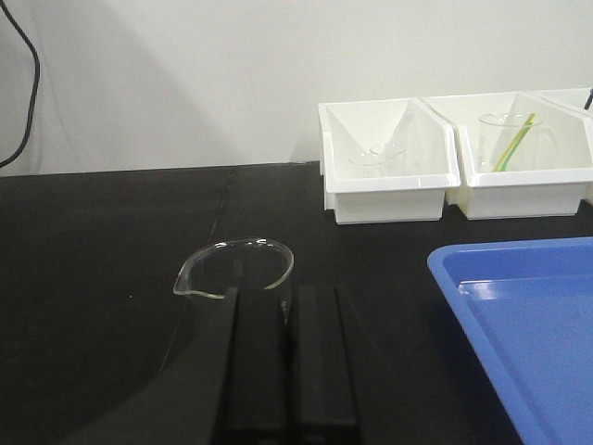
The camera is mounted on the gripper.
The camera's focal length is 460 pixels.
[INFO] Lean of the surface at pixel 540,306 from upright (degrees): 89°
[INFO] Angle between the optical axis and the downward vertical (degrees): 64°
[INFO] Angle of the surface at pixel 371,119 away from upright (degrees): 7°
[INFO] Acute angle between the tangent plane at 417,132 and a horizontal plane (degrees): 75°
